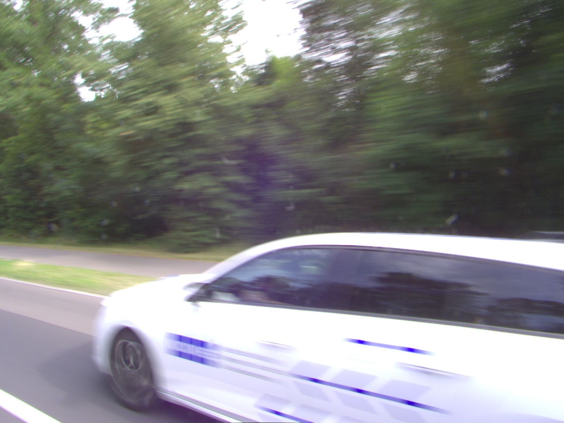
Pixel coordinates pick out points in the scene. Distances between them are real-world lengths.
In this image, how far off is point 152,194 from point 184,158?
215 cm

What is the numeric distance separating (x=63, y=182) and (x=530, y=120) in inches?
790

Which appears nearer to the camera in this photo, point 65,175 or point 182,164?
point 182,164

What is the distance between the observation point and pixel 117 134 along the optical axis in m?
12.2

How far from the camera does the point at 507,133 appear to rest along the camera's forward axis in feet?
31.6

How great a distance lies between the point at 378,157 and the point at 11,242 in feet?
74.5

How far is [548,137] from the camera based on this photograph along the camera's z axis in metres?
8.13

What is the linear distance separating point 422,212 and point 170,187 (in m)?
10.8

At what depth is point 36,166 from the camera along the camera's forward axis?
75.8 feet

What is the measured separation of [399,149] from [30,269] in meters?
11.9

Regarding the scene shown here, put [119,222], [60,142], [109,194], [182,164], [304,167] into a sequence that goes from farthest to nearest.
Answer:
[60,142] → [119,222] → [109,194] → [182,164] → [304,167]

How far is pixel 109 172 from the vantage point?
17220 mm

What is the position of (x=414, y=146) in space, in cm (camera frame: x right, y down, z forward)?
(404, -191, 1084)

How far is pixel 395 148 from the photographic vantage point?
10.1 meters

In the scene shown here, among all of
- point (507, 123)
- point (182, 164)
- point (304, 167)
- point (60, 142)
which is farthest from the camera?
point (60, 142)

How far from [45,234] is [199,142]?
58.9 feet

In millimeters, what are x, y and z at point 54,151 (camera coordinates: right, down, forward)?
(-14056, -3589, 20674)

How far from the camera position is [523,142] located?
31.4ft

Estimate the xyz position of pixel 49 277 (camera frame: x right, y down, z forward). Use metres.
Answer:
(-6.40, 1.73, 9.13)

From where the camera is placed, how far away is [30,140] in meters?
24.9

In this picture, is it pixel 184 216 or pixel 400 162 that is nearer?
pixel 400 162

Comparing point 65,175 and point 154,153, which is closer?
point 154,153

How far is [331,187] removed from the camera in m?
14.1
